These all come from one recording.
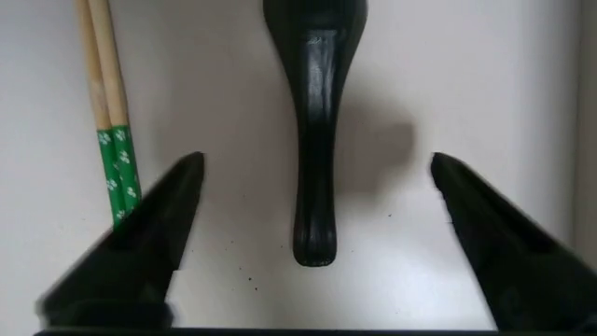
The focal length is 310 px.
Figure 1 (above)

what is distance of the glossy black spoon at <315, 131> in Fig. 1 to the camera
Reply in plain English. Depth: 13.4 centimetres.
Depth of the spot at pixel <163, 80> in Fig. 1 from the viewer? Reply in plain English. It's about 16.0 centimetres away.
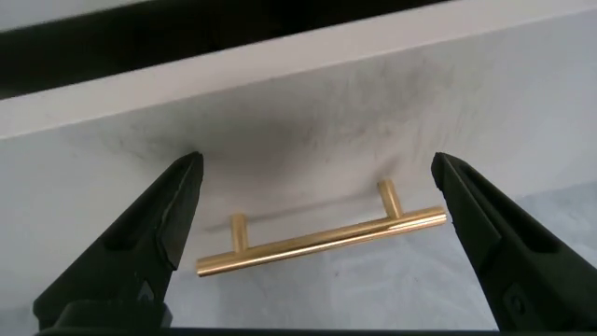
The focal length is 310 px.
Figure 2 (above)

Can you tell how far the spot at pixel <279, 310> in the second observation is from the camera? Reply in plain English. 61.0 centimetres from the camera.
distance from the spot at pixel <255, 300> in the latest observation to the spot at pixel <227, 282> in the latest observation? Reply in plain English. About 7.4 centimetres, straight-line.
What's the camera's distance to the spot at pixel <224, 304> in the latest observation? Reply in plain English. About 62.6 centimetres.
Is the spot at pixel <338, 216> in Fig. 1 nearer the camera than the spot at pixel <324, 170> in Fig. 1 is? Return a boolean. false
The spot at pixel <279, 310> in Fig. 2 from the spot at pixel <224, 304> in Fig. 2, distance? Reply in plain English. It comes to 11.6 centimetres.
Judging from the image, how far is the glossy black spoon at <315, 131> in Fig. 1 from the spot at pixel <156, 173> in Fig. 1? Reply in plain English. Roughly 9.0 centimetres in a straight line.
